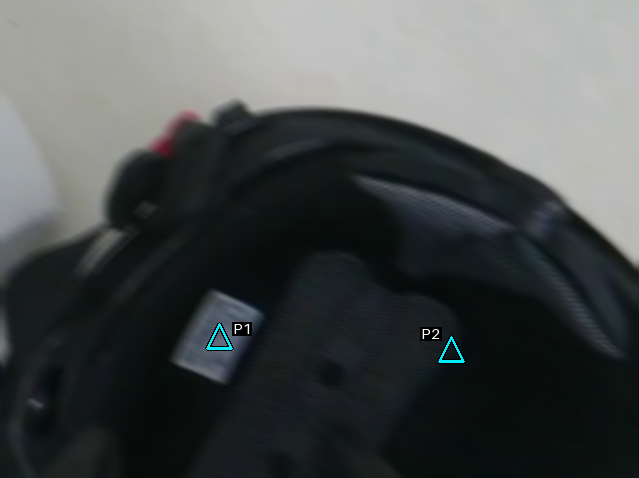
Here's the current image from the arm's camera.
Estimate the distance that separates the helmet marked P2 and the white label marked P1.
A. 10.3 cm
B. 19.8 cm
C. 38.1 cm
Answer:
A
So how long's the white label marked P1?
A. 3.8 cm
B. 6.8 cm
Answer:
A
